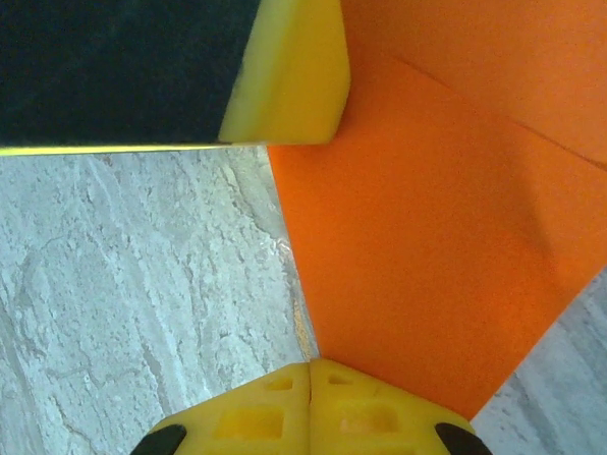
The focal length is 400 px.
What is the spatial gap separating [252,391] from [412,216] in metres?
0.047

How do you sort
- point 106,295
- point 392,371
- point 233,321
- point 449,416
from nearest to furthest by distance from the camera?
point 449,416
point 392,371
point 233,321
point 106,295

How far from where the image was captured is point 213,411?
0.068 metres

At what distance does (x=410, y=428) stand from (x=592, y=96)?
0.062 m

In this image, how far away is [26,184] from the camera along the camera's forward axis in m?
0.151

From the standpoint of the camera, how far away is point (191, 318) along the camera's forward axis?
0.374 ft

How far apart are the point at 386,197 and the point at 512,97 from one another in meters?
0.029

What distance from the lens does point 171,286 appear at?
11.7 centimetres

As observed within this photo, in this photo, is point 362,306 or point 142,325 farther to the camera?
point 142,325

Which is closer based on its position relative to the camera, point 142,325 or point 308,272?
point 308,272

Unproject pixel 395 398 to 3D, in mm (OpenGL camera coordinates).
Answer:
(17, -31, -71)

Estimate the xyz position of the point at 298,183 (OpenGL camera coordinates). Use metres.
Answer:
(-0.001, 0.010, -0.093)

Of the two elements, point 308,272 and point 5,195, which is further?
point 5,195

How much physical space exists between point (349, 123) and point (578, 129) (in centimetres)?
4.2

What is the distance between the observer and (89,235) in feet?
0.442

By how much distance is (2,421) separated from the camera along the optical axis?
17.5 cm

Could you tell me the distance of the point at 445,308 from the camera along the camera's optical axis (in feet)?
0.259

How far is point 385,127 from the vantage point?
0.082 meters

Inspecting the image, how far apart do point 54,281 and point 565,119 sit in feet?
0.536

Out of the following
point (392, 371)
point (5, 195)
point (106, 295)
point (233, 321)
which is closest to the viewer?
point (392, 371)

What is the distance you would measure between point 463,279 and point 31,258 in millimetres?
158

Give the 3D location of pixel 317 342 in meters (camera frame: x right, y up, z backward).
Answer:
(0.003, -0.027, -0.094)

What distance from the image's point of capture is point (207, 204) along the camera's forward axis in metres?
0.108
